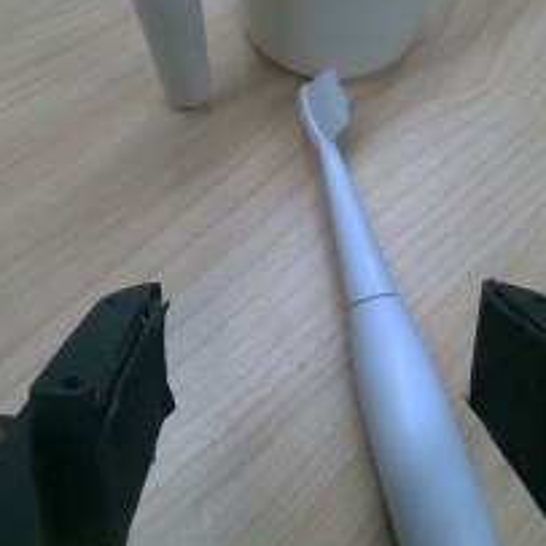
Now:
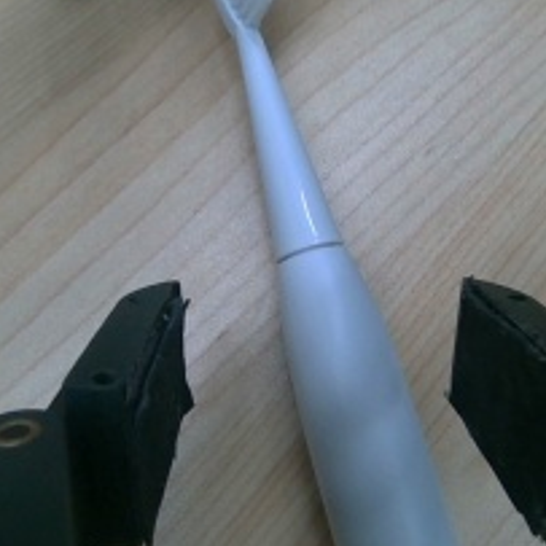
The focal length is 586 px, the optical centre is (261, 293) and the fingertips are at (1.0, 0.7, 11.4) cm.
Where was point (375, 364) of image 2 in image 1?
[424, 386]
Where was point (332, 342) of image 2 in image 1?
[390, 368]
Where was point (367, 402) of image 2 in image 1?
[418, 411]
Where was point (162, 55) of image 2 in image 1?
[259, 157]
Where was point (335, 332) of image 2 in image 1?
[393, 361]
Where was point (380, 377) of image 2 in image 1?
[429, 395]
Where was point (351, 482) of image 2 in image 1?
[408, 472]
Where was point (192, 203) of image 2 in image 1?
[280, 265]
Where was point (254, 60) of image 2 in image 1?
[332, 162]
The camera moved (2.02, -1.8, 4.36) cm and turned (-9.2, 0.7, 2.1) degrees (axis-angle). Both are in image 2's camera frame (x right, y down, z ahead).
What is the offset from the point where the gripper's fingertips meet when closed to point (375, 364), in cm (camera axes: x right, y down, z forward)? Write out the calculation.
Match in image 1: (424, 386)
Lens distortion: small
Corrected for the turn = (424, 386) rotated by (9.2, -0.7, -2.1) degrees = (416, 285)
Shift in y = 285 - 364 = -79 px
Pixels from centre = 285 - 293 = -8 px
Depth = (focal length · move down - pixels from centre · move ahead) / shift = (586 · (-1.8) - (-8) · 4.36) / (-79) = (-1054.8 - (-34.88)) / (-79) = -1019.92 / (-79) = 12.9 cm
Right of the camera = (x - centre x) · depth / focal length = (375 - 261) · 12.9 / 586 = 2.5 cm
Down from the camera = (y - centre y) · depth / focal length = (364 - 293) · 12.9 / 586 = 1.6 cm
Offset = (right, down, depth) - fingertips = (2.5, 1.6, 12.9) - (1.0, 0.7, 11.4) = (1.5, 0.9, 1.5) cm
Would the fingertips close on that exact spot? maybe
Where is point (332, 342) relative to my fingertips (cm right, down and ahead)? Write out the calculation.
Match in image 1: (390, 368)
Lens distortion: small
Corrected for the turn = (390, 368) rotated by (9.2, -0.7, -2.1) degrees = (383, 269)
Shift in y = 269 - 342 = -73 px
Pixels from centre = 269 - 293 = -24 px
Depth = (focal length · move down - pixels from centre · move ahead) / shift = (586 · (-1.8) - (-24) · 4.36) / (-73) = (-1054.8 - (-104.64)) / (-73) = -950.16 / (-73) = 13.0 cm
Right of the camera = (x - centre x) · depth / focal length = (332 - 261) · 13.0 / 586 = 1.6 cm
Down from the camera = (y - centre y) · depth / focal length = (342 - 293) · 13.0 / 586 = 1.1 cm
Offset = (right, down, depth) - fingertips = (1.6, 1.1, 13.0) - (1.0, 0.7, 11.4) = (0.6, 0.4, 1.6) cm
Would the fingertips close on that exact spot? maybe
